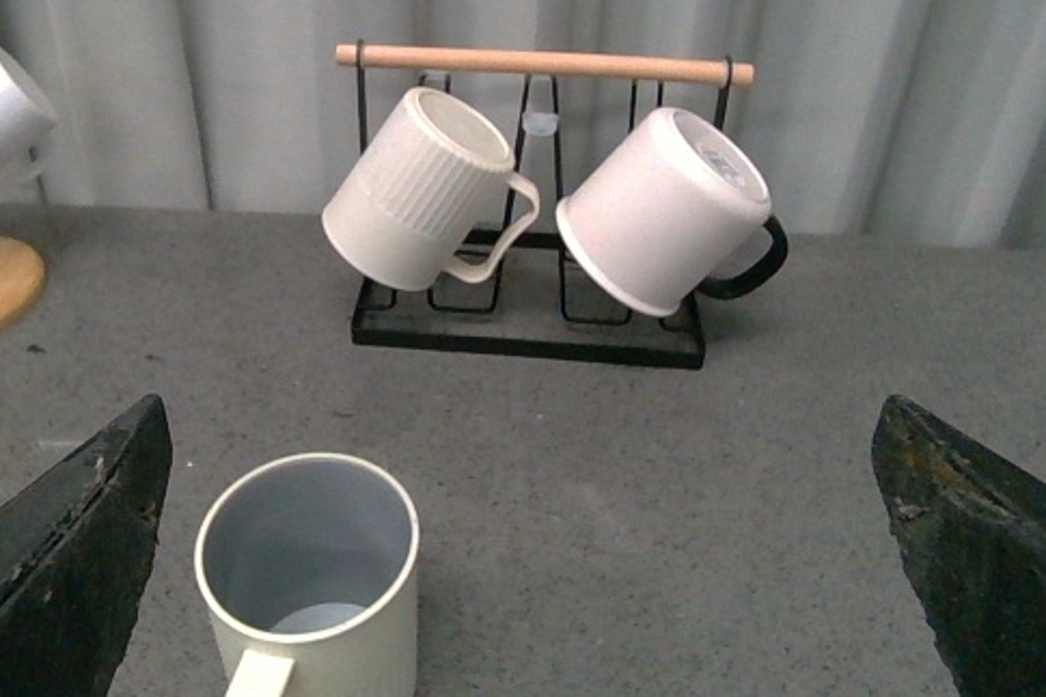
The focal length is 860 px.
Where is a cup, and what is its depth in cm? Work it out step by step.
Position in the image: (676, 199)
Edge pixels: (610, 295), (747, 158)
Apparent span = √((747 − 610)² + (295 − 158)²) = 194 px
Actual span ≈ 10.9 cm
Distance = focal length × actual span ÷ apparent span = 860 × 10.9 ÷ 194 = 48.3 cm
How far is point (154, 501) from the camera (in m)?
0.094
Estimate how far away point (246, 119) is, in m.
0.683
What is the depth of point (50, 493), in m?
0.079
